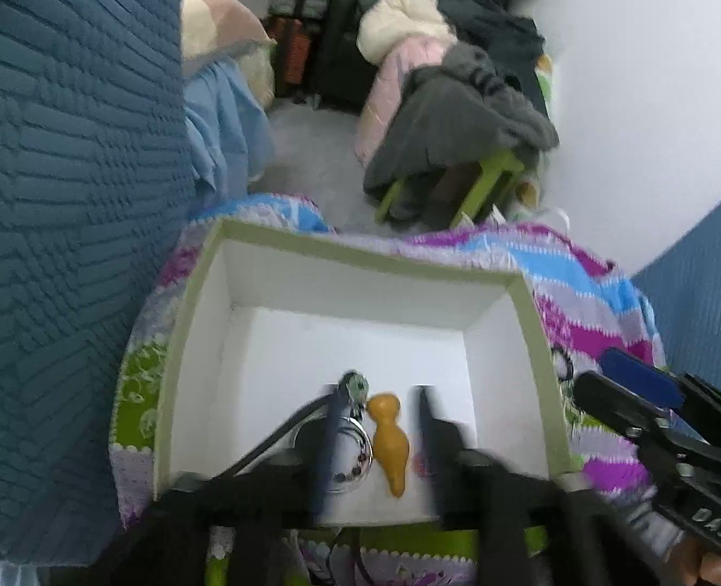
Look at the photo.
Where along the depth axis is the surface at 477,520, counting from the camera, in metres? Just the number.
0.056
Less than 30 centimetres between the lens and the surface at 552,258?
no
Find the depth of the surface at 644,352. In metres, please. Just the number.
0.393
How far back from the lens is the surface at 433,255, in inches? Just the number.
14.7
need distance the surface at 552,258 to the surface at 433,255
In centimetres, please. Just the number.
24.0
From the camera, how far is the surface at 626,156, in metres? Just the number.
0.551
